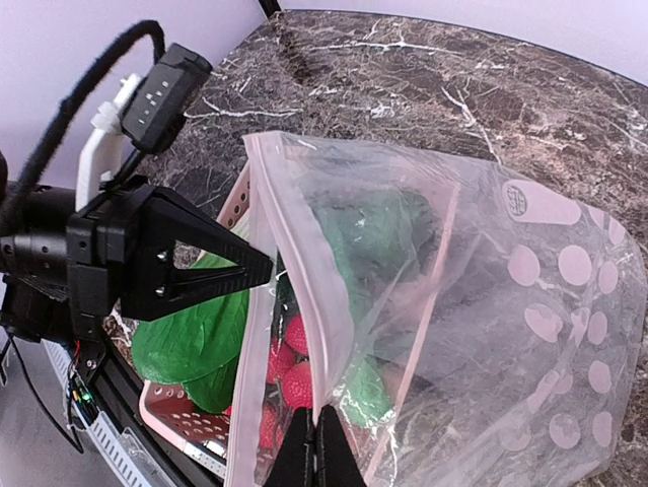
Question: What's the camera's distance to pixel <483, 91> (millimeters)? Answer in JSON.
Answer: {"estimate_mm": 401}

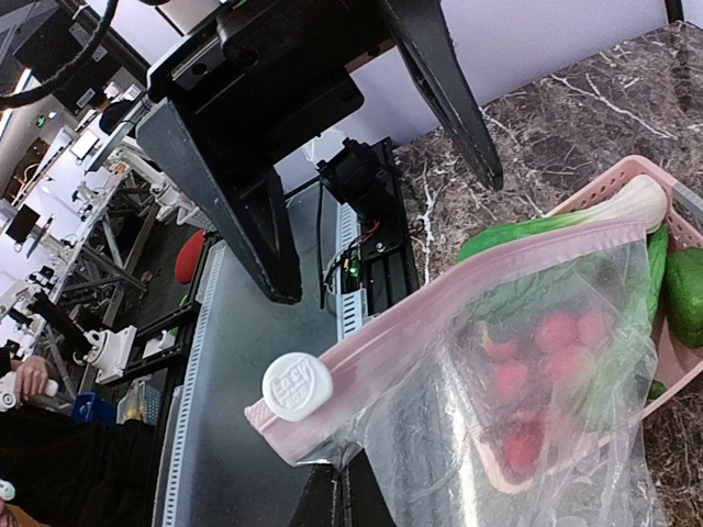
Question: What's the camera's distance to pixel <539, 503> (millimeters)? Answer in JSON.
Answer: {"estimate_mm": 245}

